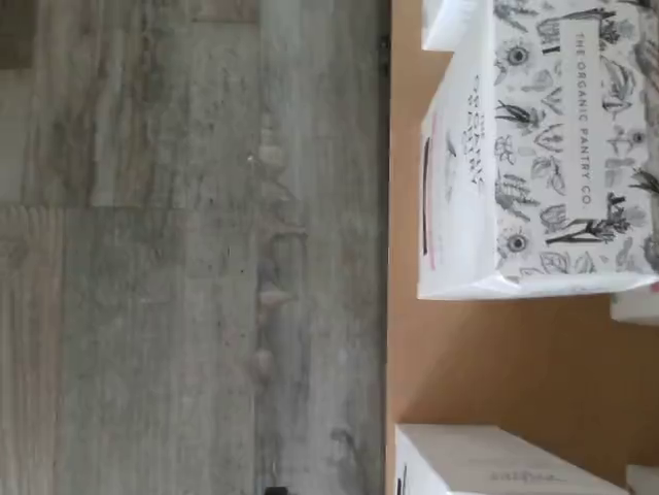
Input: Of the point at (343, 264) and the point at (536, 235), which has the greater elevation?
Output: point at (536, 235)
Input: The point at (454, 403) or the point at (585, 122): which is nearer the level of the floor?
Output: point at (454, 403)
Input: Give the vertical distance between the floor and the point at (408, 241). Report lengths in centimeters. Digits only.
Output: 7.2
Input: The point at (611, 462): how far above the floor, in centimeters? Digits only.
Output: 7.8
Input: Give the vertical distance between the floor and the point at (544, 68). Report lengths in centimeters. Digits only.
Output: 25.5
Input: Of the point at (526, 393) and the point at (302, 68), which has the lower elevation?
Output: point at (302, 68)
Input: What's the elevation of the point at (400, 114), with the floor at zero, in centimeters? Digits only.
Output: 6.9
